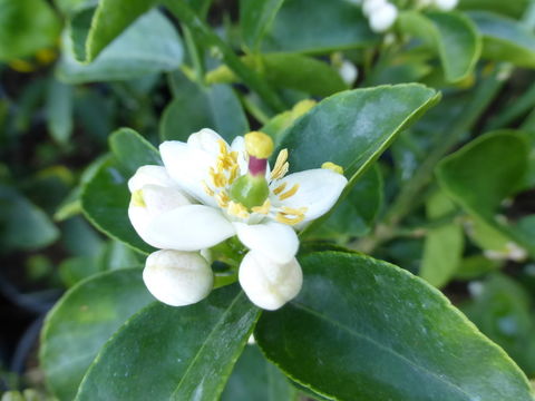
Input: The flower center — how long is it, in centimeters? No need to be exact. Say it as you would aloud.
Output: One centimetre.
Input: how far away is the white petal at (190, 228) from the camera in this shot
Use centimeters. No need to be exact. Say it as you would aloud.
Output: Eleven centimetres.
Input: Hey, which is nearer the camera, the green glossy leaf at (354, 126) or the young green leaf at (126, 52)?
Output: The green glossy leaf.
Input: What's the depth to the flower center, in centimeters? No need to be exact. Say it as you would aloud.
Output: Twelve centimetres.
